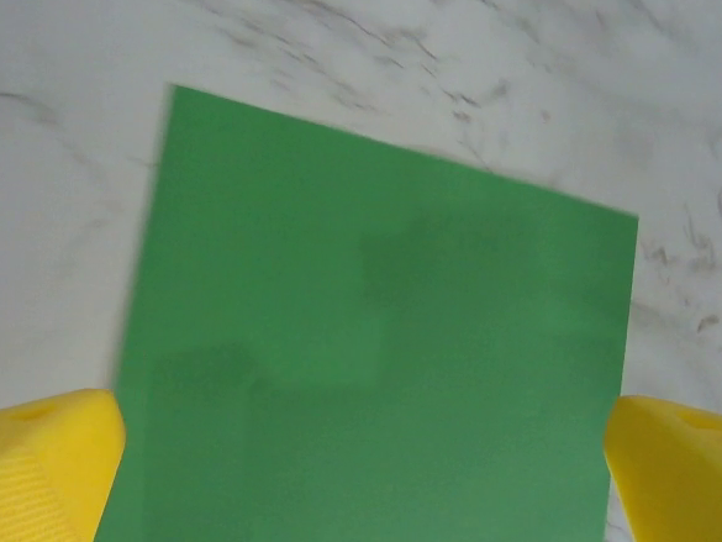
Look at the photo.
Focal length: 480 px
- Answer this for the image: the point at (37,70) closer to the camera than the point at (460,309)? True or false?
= True
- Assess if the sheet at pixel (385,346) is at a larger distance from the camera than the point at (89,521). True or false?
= True
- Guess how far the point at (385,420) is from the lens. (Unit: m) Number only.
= 0.169
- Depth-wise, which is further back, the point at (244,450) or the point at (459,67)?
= point at (459,67)
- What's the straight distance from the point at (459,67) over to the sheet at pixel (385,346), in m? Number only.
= 0.108
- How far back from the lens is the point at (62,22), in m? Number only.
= 0.137
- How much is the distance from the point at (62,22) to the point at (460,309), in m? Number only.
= 0.156
